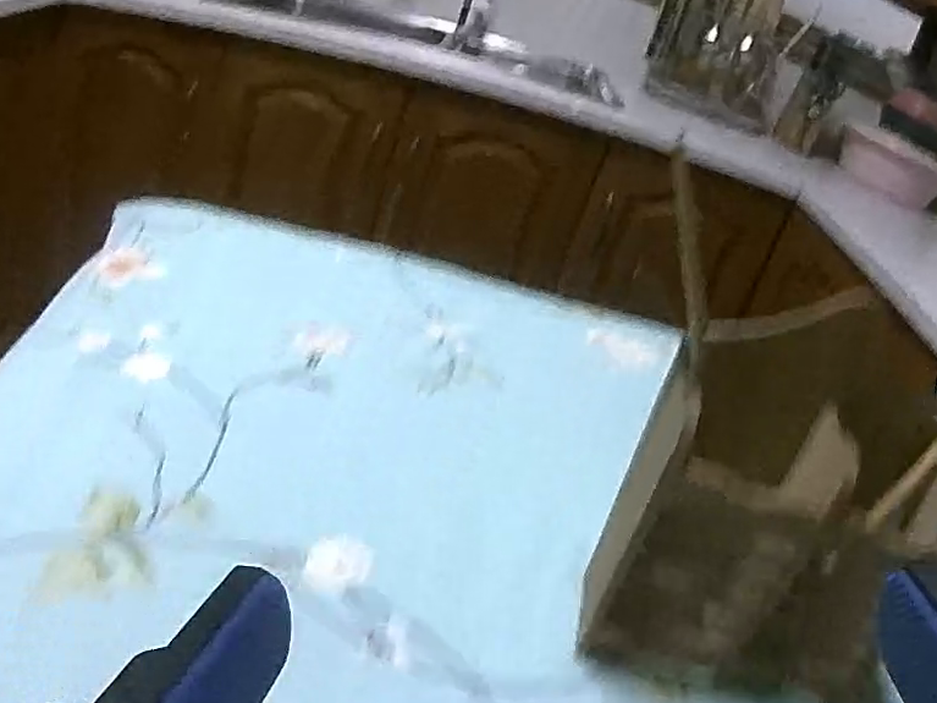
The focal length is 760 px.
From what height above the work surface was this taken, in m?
0.265m
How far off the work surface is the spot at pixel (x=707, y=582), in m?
0.064m
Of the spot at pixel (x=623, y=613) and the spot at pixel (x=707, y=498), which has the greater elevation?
the spot at pixel (x=707, y=498)
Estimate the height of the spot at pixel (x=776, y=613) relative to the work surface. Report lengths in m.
0.057m
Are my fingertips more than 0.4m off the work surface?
no
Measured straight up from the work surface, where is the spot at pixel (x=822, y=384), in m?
0.139m
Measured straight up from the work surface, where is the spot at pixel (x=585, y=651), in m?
0.000m
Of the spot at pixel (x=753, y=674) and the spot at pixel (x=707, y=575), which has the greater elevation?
the spot at pixel (x=707, y=575)
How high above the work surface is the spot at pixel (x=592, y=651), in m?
0.000m
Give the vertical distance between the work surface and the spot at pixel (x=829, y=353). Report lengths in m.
0.153m
